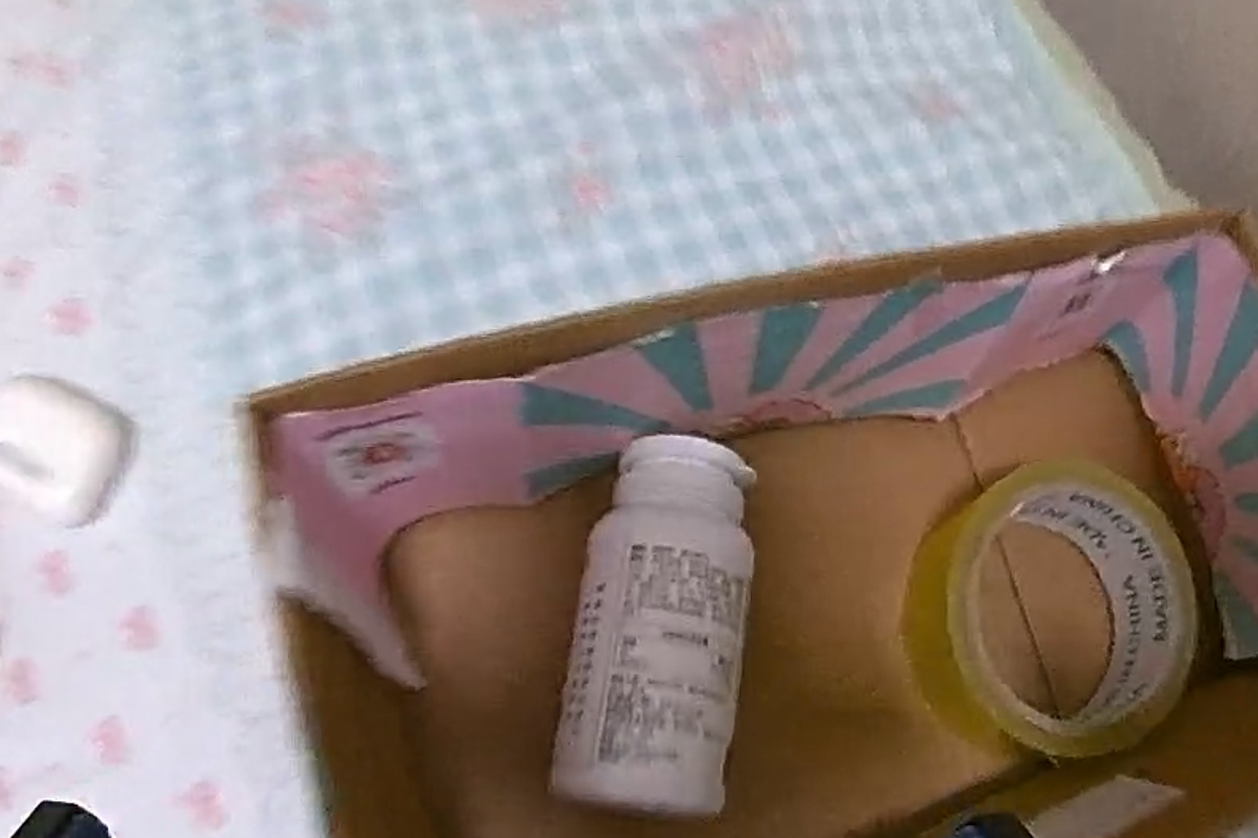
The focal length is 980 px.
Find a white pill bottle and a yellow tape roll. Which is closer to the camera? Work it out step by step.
White pill bottle: at (659, 630), depth: about 25.4 cm
Yellow tape roll: at (1055, 608), depth: about 30.0 cm
Compare the depths: 25.4 < 30.0
Closer to the camera: white pill bottle
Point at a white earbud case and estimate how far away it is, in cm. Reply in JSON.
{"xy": [51, 449], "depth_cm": 30.2}
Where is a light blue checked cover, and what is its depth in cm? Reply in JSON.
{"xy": [369, 40], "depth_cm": 35.2}
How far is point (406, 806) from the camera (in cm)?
24.2
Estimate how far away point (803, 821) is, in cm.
27.9
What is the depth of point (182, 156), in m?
0.336
